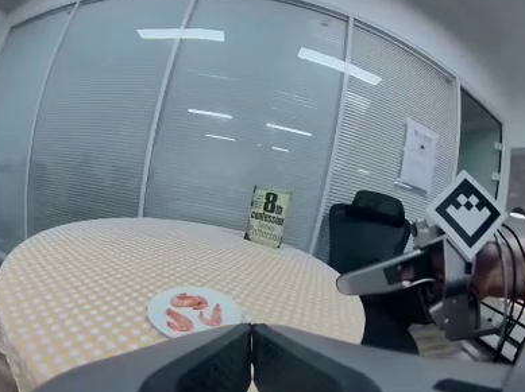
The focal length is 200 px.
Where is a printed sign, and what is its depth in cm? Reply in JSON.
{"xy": [270, 205], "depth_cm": 86.0}
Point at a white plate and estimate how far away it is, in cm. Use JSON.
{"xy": [231, 314], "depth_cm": 33.4}
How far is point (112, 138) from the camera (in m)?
1.109
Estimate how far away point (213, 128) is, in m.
1.129
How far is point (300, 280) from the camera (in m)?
0.554
